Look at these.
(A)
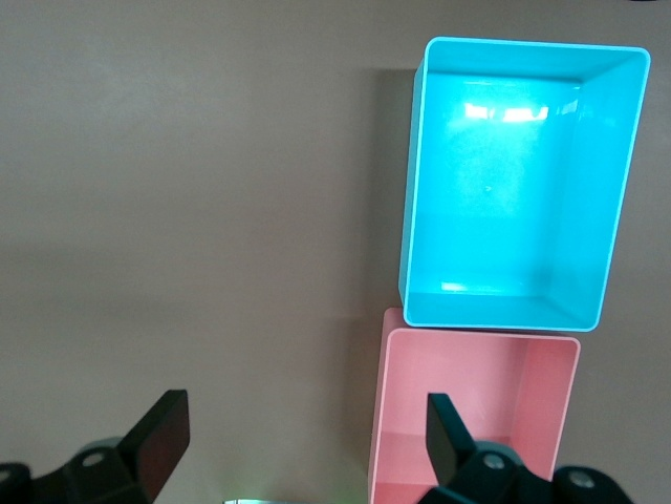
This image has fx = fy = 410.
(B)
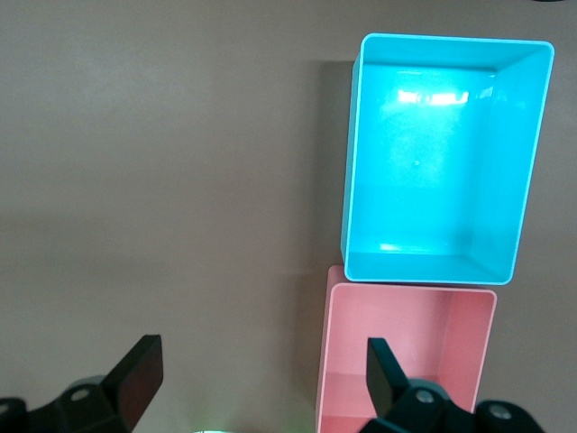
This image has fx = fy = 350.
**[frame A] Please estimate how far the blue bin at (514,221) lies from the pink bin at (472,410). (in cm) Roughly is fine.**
around 29 cm

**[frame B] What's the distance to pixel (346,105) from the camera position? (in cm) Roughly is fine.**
around 53 cm

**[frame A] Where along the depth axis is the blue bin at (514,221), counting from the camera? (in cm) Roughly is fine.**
around 56 cm

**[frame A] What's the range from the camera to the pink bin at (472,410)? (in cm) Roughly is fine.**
around 62 cm

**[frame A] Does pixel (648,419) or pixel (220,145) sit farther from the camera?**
pixel (648,419)

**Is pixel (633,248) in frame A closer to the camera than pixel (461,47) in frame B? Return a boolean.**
false

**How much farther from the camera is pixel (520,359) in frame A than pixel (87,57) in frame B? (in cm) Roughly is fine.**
10 cm

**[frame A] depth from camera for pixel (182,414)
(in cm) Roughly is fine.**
around 14 cm

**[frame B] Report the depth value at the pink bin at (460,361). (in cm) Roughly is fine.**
around 57 cm

